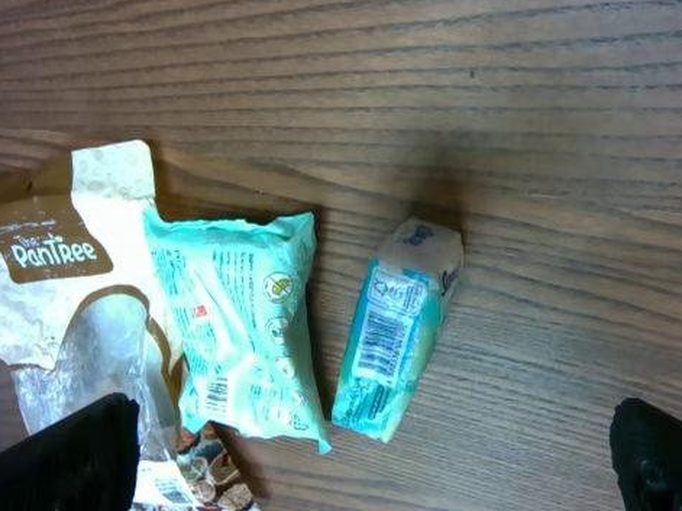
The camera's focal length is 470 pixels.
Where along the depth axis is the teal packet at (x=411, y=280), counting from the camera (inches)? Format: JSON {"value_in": 5.9}
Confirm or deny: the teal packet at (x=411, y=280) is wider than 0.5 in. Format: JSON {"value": true}
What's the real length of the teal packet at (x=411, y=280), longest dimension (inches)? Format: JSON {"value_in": 3.3}
